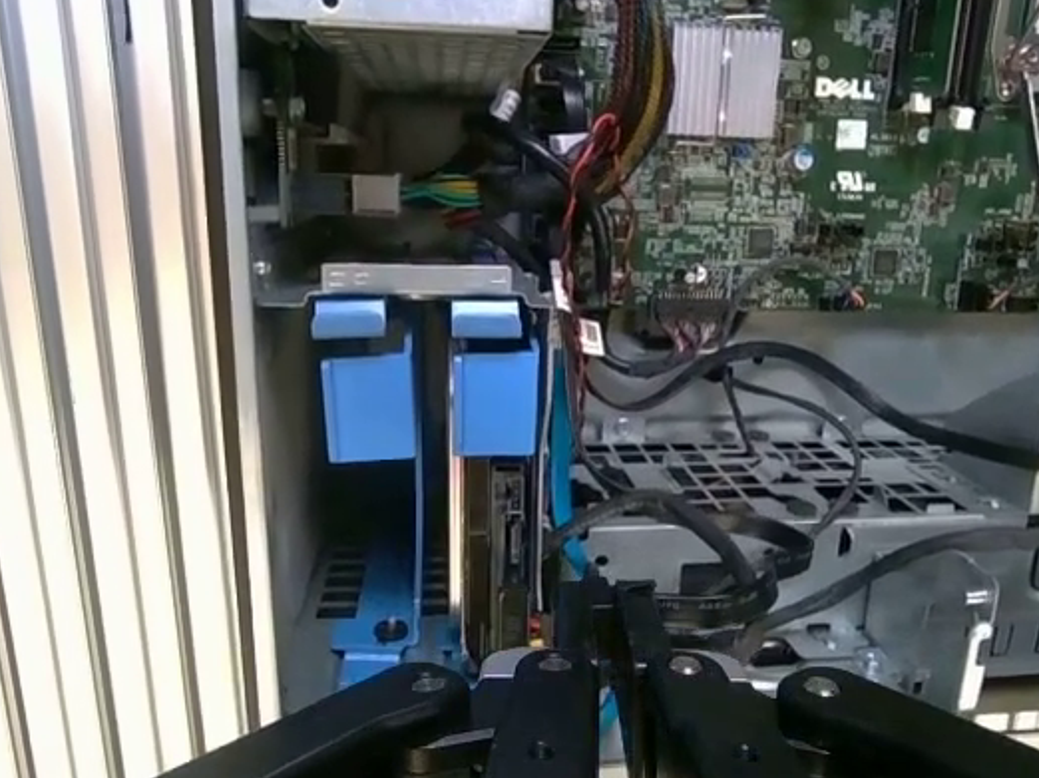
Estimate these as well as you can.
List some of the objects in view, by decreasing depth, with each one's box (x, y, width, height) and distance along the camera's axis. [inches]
1. black cable: [595, 344, 98, 36], 13.2 in
2. black cable: [721, 255, 135, 89], 13.2 in
3. silver heatsink: [667, 22, 115, 117], 12.1 in
4. black cable: [470, 219, 79, 64], 10.5 in
5. blue cable: [549, 362, 68, 376], 10.4 in
6. multicolored wire bundle: [402, 175, 78, 36], 9.9 in

